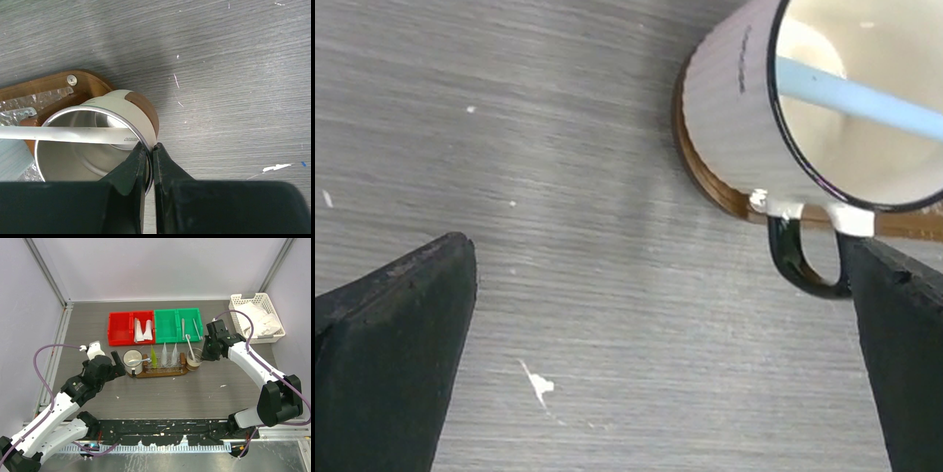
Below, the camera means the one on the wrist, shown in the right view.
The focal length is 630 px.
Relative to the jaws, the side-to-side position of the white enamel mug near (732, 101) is 2.3 cm right.
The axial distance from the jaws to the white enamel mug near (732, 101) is 7.7 cm.
